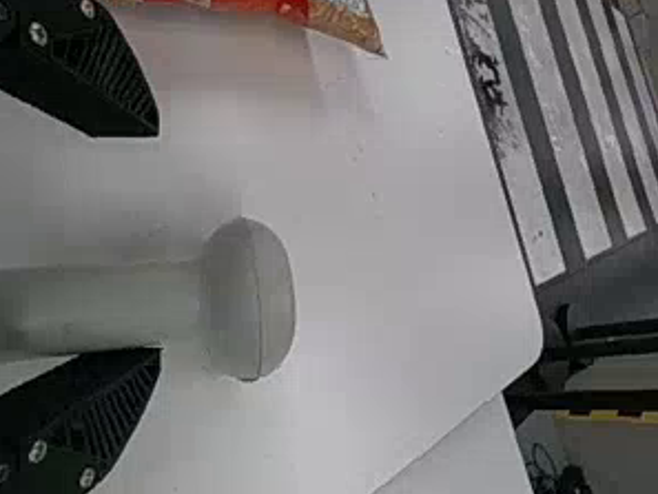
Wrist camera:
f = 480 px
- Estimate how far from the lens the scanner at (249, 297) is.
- The camera is 17.7 cm from the scanner at (249, 297).
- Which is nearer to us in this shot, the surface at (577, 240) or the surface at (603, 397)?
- Pretty sure it's the surface at (603, 397).
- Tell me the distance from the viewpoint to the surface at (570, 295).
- Its depth is about 246.7 cm.
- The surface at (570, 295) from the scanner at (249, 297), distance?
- About 263.0 cm, straight-line.
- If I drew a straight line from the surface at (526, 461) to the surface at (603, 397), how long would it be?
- approx 75.5 cm
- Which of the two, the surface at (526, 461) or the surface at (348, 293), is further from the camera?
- The surface at (526, 461) is further away.
